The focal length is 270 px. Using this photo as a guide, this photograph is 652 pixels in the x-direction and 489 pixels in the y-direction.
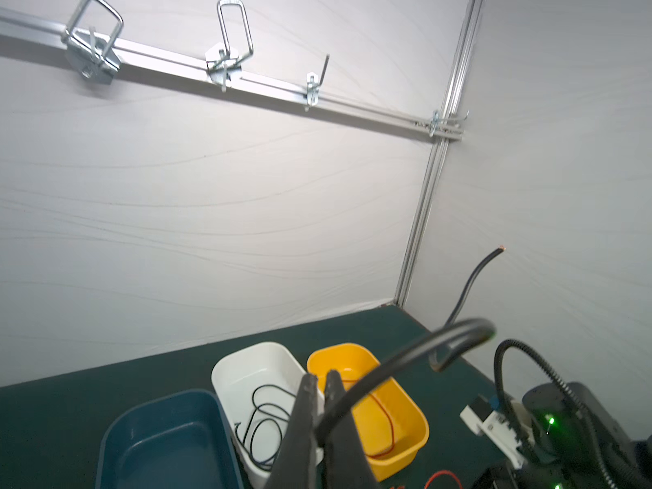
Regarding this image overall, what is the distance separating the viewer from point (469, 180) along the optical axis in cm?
81.3

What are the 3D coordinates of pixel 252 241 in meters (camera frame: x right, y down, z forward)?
(-0.181, -0.007, 0.664)

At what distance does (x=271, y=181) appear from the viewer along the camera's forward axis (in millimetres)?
634

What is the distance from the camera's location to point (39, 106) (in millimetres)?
395

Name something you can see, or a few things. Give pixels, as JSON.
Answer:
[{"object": "thin black cable", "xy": [468, 328]}]

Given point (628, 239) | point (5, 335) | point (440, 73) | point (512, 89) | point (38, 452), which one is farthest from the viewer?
point (440, 73)

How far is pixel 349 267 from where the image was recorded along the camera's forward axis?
2.855ft

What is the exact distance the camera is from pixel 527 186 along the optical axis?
690 mm

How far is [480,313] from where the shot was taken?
80.7 cm

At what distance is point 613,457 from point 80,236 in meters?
0.800

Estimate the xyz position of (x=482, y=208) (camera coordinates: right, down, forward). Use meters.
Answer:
(0.437, -0.098, 0.786)

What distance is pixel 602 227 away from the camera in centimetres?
58.5

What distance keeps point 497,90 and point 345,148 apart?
17.12 inches

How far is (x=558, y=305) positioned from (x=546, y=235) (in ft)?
0.498

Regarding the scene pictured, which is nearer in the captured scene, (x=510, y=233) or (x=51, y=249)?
(x=51, y=249)

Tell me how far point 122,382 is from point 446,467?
0.639 m

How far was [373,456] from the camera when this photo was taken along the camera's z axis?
0.502m

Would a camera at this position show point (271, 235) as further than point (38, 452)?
Yes
